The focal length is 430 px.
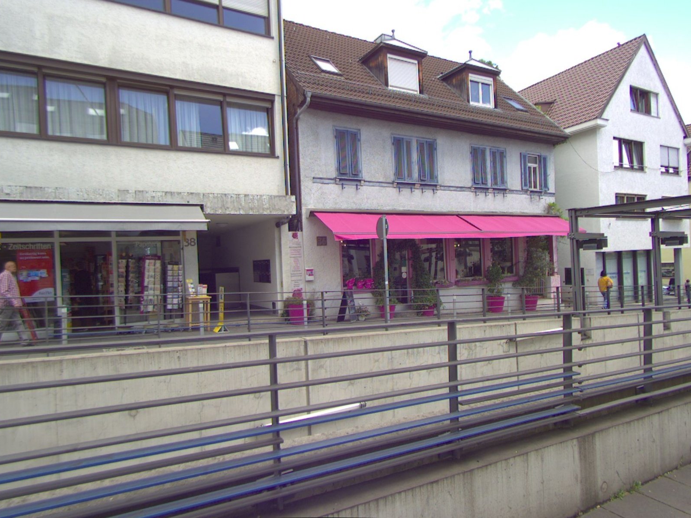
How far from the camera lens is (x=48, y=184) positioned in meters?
9.58

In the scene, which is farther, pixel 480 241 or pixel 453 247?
pixel 453 247

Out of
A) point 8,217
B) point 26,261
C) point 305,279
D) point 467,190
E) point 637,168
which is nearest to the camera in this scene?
point 8,217

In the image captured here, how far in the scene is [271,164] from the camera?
40.8 feet

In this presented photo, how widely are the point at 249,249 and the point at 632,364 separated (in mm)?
11001

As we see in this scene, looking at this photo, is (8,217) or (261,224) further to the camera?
(261,224)

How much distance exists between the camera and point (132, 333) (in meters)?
9.94

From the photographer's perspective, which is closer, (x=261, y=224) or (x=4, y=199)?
(x=4, y=199)

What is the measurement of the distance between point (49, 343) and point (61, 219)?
2.47 m

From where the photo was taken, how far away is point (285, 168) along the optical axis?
1262 centimetres

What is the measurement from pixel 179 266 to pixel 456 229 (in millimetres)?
8828

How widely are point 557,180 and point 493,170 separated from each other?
7044 mm

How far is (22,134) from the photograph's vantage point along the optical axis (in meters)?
9.38

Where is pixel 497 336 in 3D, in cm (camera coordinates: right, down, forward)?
(238, 117, 676)

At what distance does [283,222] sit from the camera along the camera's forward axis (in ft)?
41.6

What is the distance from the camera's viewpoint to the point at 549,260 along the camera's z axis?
19.5 metres

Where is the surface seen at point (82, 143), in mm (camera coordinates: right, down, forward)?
(-6293, -2652, 9953)

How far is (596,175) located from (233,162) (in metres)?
17.6

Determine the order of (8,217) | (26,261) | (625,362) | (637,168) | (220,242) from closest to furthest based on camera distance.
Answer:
(8,217) < (625,362) < (26,261) < (220,242) < (637,168)

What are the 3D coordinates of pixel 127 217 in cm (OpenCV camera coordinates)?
(-461, -84, 880)

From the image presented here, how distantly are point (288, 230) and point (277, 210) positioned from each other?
1419 mm

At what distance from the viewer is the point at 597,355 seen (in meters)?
8.19

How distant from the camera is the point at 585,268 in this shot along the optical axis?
2128 centimetres
